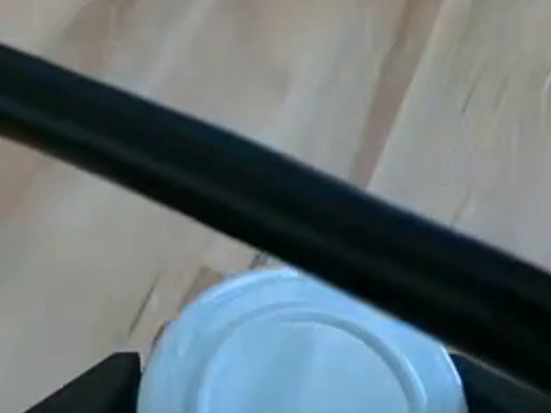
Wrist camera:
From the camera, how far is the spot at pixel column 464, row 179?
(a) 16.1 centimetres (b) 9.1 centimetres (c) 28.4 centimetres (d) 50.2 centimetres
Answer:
c
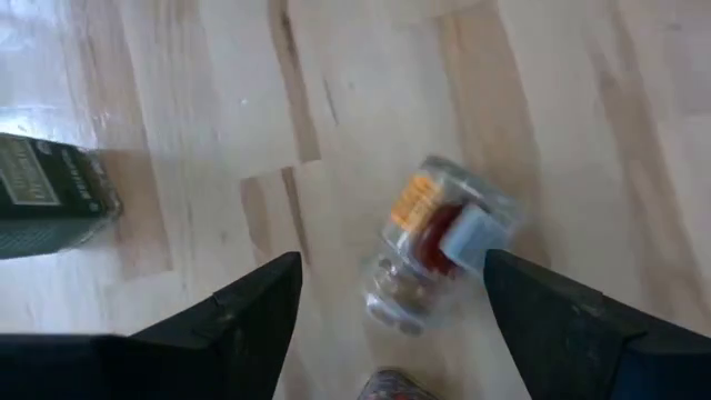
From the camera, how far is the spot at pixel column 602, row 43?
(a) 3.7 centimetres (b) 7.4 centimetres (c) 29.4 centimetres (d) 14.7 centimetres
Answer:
d
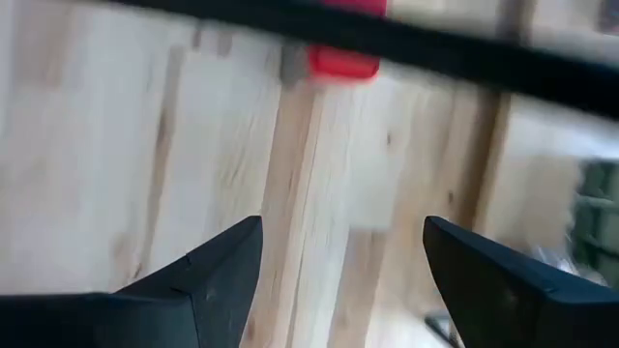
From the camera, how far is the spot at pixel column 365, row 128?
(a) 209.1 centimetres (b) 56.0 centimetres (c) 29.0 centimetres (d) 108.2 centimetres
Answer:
c
